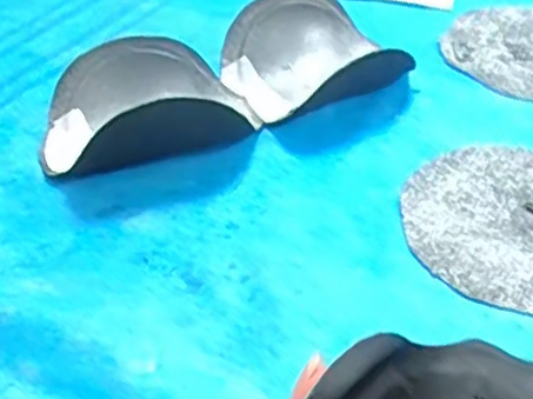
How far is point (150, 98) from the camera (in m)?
0.436
